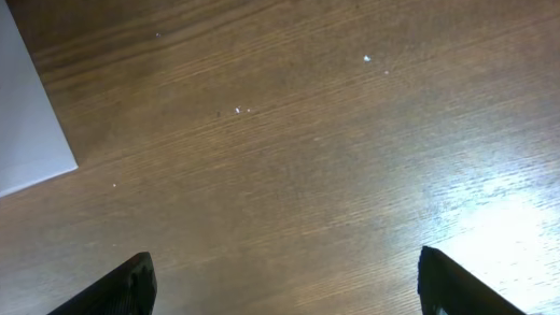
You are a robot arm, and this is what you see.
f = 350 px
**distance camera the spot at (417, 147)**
About 28.0 cm

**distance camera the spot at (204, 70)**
About 27.6 cm

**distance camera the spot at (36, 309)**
About 32.1 cm

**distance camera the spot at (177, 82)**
About 27.8 cm

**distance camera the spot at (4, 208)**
About 30.4 cm

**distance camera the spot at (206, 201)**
About 29.5 cm

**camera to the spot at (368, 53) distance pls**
About 26.8 cm

